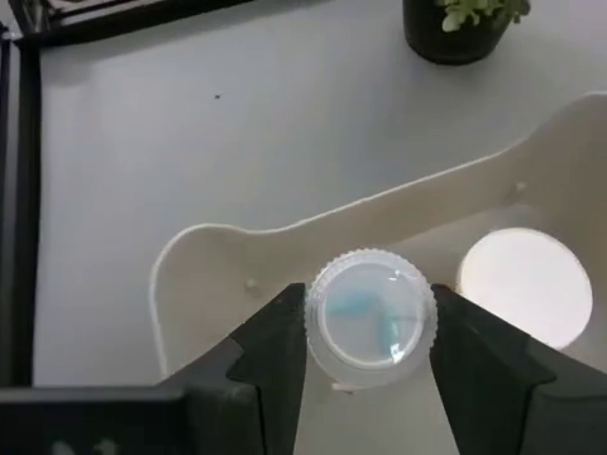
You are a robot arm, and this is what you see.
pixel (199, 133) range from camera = 272 mm
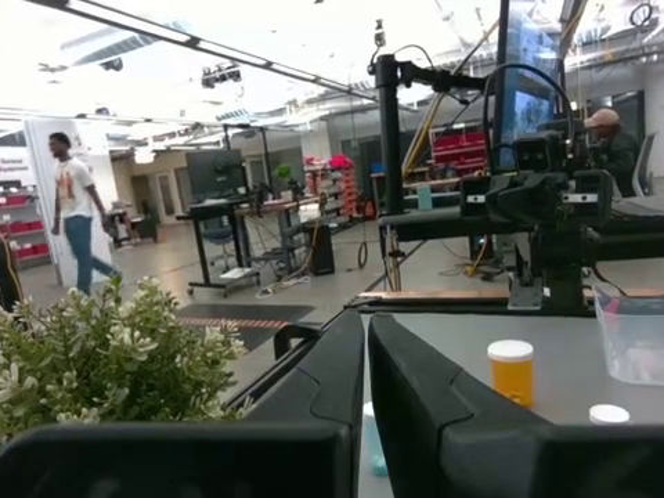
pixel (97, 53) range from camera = 4005 mm
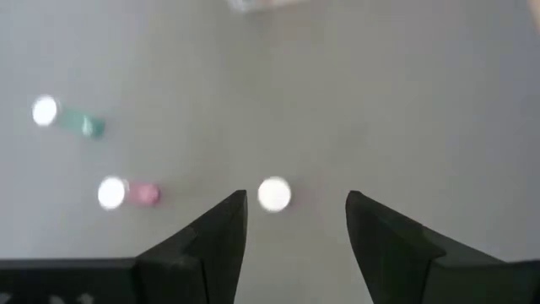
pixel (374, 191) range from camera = 270 mm
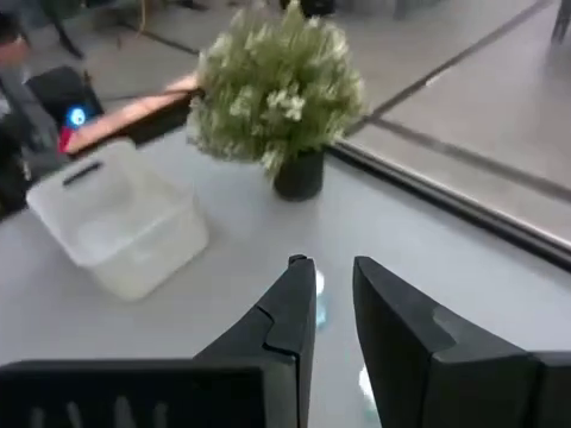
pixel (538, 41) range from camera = 2487 mm
